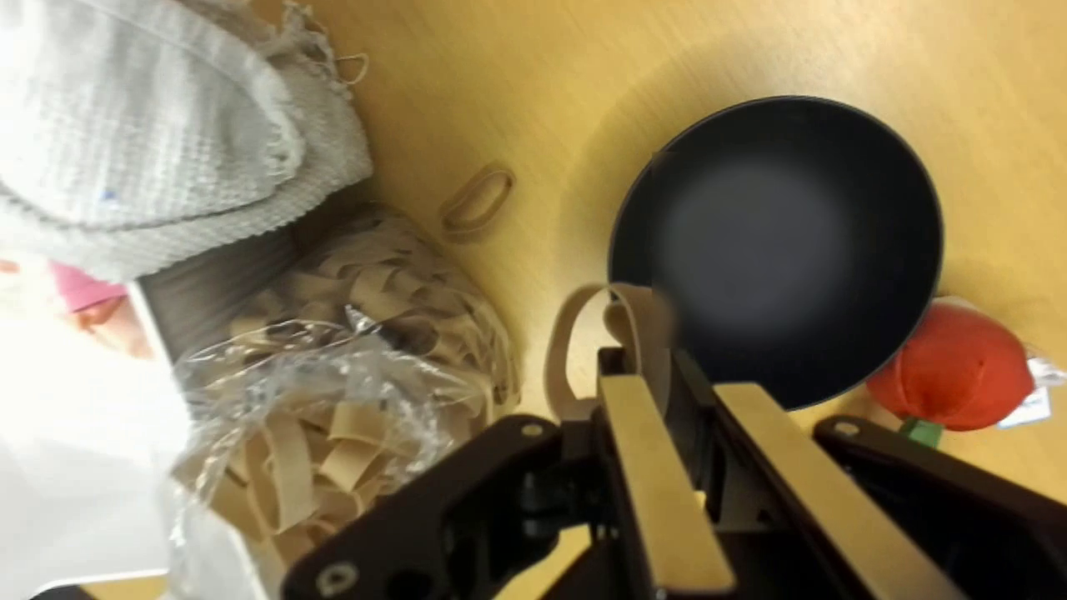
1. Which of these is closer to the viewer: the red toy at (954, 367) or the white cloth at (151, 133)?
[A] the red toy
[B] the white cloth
B
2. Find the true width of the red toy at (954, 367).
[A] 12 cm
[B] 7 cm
B
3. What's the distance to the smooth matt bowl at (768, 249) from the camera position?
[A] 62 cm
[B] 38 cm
B
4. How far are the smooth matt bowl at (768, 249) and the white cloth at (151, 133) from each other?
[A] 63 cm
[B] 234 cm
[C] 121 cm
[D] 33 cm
D
